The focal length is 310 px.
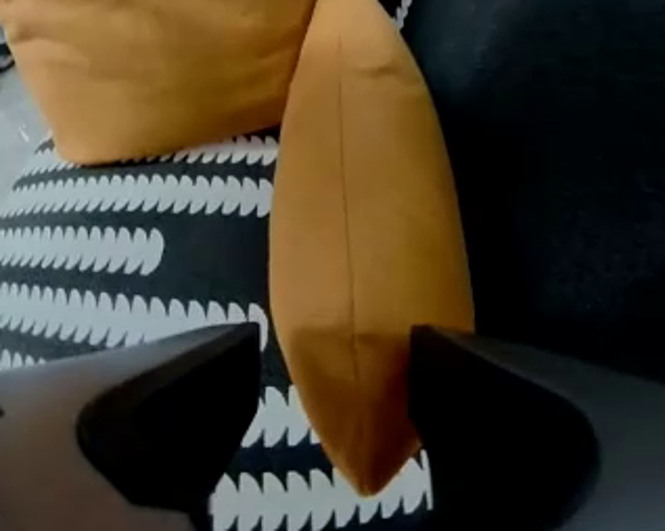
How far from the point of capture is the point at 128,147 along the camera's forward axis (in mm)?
275

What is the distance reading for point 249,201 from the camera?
291 mm

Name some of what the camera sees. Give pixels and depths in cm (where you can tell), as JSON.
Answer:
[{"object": "seat", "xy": [105, 243], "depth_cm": 26.0}, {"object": "small cushion", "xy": [364, 212]}, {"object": "backrest", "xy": [661, 174]}]

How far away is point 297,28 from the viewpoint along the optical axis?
238mm

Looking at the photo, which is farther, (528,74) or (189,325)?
(189,325)

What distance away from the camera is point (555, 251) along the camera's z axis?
15.1 cm

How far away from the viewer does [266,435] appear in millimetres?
225

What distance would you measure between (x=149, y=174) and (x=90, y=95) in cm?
9.8

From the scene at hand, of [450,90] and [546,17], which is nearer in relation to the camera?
[546,17]

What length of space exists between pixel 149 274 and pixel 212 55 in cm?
19.8

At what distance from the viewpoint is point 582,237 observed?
0.441 ft

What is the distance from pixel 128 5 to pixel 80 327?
26.9 cm

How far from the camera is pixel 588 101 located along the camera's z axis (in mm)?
121

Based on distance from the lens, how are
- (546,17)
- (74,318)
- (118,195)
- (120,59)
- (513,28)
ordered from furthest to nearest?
1. (118,195)
2. (74,318)
3. (120,59)
4. (513,28)
5. (546,17)

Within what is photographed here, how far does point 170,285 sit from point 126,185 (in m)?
0.125

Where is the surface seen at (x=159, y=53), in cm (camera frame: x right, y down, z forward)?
(-15.0, -17.0, 20.6)

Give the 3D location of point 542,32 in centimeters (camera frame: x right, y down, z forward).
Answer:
(13.5, -13.7, 14.0)

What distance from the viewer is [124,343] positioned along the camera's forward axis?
9.07 inches
